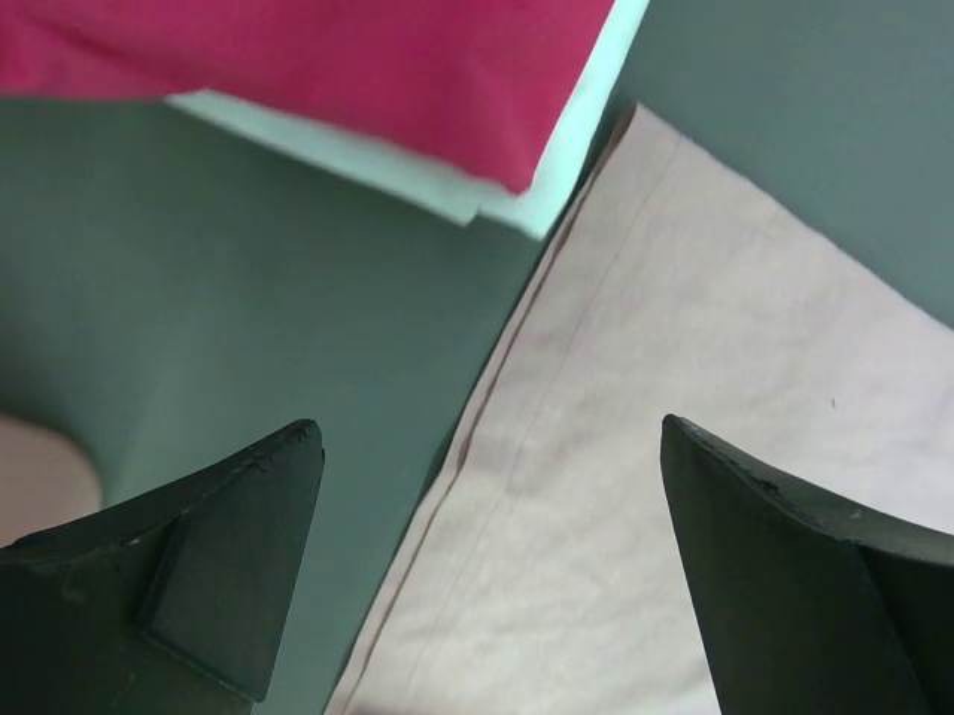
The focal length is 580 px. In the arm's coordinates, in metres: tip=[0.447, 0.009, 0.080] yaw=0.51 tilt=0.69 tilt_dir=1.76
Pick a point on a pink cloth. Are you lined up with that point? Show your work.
Pink cloth: at (465, 82)
Spot straight below the gripper: (447, 376)
Error right in the image ≈ -0.003 m
Error up in the image ≈ 0.085 m
Image right, in the arm's axes = (cos(yaw), sin(yaw)) = (cos(0.51), sin(0.51)) = (0.873, 0.488)
Image up, in the arm's axes = (-sin(yaw), cos(yaw)) = (-0.488, 0.873)
Move = error right × image right + error up × image up = -0.003 × (0.873, 0.488) + 0.085 × (-0.488, 0.873) = (-0.044, 0.073) m
Goal = tip + move = (0.447, 0.009) + (-0.044, 0.073) = (0.403, 0.082) m
Length of the move = √((-0.044)² + 0.073²) = 0.085 m
Lined up (within 0.02 m)? 0.085 ≥ 0.02, so no
